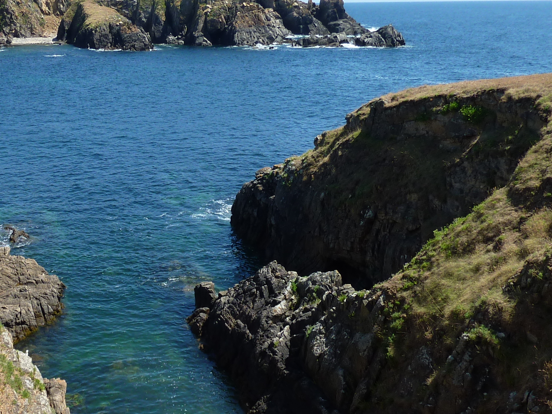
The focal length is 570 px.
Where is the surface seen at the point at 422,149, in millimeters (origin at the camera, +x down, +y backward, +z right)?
(-3772, -40304, 9405)

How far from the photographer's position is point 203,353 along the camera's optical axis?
1376 inches

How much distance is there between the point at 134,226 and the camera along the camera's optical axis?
5179 cm

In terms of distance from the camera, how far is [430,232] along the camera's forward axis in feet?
118

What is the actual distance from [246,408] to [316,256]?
14449mm

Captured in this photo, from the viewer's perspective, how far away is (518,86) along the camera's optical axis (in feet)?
125

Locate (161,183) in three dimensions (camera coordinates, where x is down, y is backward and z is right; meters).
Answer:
(-2.69, -63.56, -13.14)

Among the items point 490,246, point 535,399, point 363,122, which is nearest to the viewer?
point 535,399

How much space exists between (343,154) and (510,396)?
1029 inches

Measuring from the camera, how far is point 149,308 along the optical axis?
39.2m

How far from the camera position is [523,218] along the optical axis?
92.3ft

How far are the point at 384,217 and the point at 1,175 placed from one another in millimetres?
45716

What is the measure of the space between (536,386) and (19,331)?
28753 mm

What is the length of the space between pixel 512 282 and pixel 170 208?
125ft

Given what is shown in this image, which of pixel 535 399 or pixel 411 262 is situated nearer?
pixel 535 399

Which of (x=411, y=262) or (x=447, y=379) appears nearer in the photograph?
(x=447, y=379)

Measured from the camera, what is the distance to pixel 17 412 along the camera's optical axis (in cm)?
2087

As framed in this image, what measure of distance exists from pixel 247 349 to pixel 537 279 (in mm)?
15579

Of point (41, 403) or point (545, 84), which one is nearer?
point (41, 403)

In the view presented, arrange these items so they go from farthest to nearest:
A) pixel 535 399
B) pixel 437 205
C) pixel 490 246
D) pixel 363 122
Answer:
pixel 363 122 → pixel 437 205 → pixel 490 246 → pixel 535 399

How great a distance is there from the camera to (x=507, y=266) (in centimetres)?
2539

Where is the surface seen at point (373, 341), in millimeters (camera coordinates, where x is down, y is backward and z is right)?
(6048, -26281, 4196)

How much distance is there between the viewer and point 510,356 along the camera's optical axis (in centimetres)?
2194
